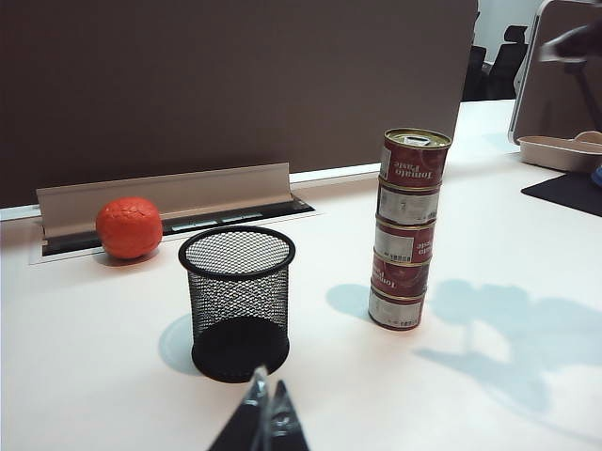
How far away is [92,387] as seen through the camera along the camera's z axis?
32.9cm

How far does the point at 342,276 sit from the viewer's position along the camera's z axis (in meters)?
0.495

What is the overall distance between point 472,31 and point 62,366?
0.885 metres

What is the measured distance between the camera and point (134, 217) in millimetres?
486

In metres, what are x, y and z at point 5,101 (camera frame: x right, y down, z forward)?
(-0.387, -0.160, 0.544)

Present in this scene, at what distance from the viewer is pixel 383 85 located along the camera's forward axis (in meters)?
0.799

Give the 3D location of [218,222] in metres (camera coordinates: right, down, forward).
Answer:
(-0.133, -0.006, 0.627)

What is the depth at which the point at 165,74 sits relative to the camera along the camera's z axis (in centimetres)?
61.6

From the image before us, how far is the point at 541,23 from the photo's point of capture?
0.935 meters

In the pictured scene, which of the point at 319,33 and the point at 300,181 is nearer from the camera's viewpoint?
the point at 319,33

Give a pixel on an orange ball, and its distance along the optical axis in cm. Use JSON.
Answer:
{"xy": [129, 227], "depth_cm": 48.2}

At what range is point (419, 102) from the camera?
85.8cm

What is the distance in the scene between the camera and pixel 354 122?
80.2 centimetres

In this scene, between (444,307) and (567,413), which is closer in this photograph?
(567,413)

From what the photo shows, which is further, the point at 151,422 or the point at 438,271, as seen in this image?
the point at 438,271

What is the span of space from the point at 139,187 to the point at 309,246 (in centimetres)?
27.1

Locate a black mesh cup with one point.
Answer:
[237, 302]

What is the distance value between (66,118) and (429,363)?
0.551m

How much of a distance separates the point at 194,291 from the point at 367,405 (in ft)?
0.512
